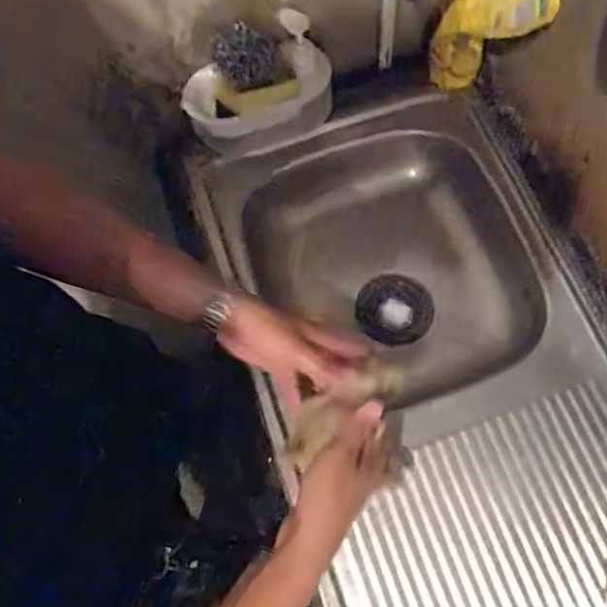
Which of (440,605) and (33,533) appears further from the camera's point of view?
(440,605)

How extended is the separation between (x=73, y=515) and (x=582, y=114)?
0.719m

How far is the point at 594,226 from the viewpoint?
0.733 m

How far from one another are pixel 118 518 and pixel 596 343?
55.9 cm

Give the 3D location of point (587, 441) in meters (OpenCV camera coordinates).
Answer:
(0.323, 0.157, 0.656)

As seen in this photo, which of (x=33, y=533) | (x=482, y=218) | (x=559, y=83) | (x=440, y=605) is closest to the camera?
(x=33, y=533)

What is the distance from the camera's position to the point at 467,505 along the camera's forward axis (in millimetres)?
657

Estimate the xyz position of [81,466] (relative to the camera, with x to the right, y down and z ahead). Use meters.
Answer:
(-0.206, 0.153, 0.590)

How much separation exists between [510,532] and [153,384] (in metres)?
0.413

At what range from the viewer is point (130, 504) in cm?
59.9

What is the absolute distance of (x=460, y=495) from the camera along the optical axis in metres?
0.660

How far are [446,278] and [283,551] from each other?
0.485m

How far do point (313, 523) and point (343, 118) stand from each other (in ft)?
1.894

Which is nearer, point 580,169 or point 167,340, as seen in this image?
point 167,340

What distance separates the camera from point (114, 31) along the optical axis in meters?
0.749

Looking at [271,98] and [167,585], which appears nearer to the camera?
[167,585]

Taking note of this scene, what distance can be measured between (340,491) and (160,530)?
0.195 m

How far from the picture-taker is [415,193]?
2.860 feet

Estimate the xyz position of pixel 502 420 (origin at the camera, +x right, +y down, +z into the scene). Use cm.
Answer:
(22.9, 13.3, 67.0)

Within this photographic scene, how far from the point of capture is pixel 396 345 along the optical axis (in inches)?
33.85

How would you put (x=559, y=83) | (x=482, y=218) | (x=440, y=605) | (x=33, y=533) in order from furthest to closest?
(x=482, y=218) > (x=559, y=83) > (x=440, y=605) > (x=33, y=533)

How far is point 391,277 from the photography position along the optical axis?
882 mm

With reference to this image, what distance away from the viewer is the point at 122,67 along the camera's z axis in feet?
2.614
